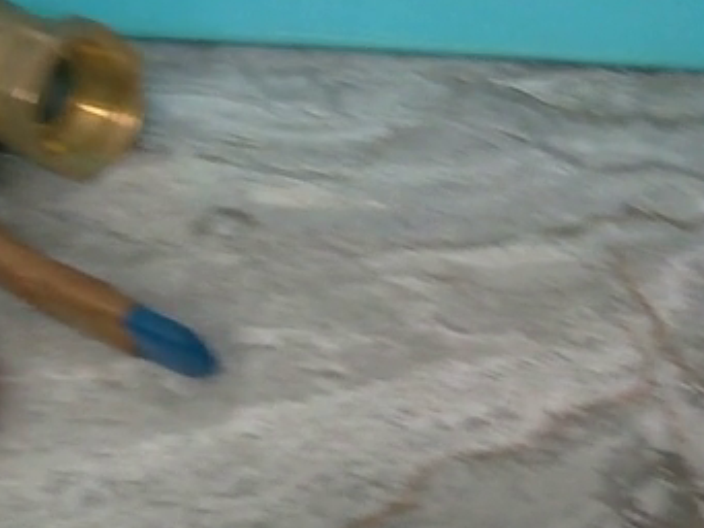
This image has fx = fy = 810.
pixel (636, 411) / pixel (572, 128) distance (centimetres) ... 9.1
true distance pixel (655, 73) to pixel (591, 262) (centimetres) ... 8.1
viewer distance to pixel (636, 411) (centimetres) ... 16.4
extra camera distance pixel (655, 73) compared to pixel (40, 524) (centimetres) ... 7.8
pixel (397, 13) distance from viewpoint (centimetres) ... 23.3
pixel (333, 91) depth (from camera) (centimetres) ... 23.8
camera range to pixel (572, 128) (centimetres) ... 22.3
